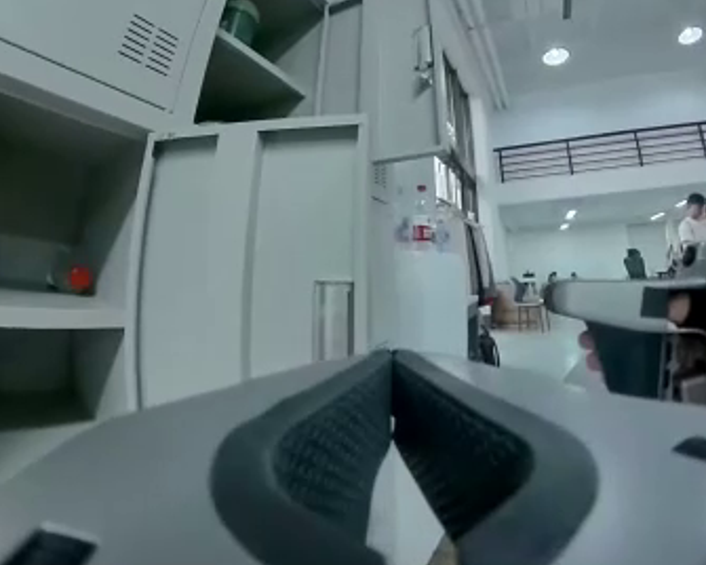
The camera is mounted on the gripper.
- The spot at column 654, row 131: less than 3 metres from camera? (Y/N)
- N
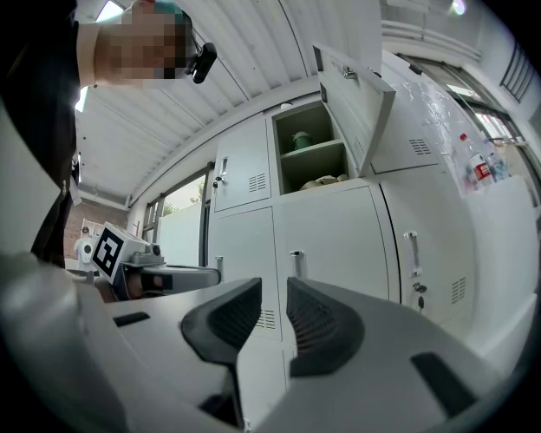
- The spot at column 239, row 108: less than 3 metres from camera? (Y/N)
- Y
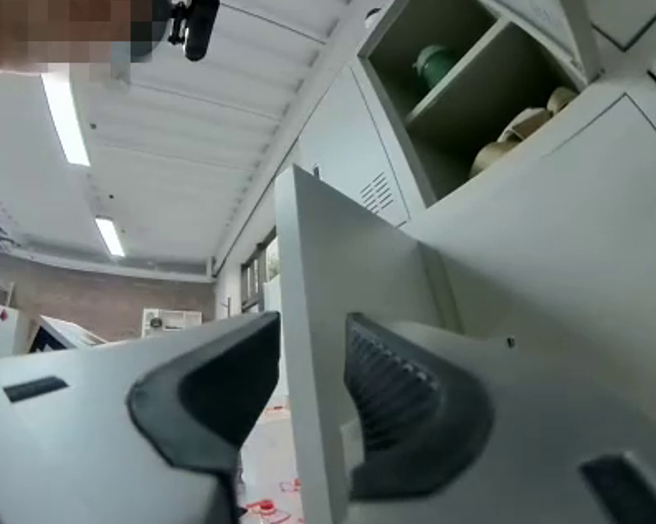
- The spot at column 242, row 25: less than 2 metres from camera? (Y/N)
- Y
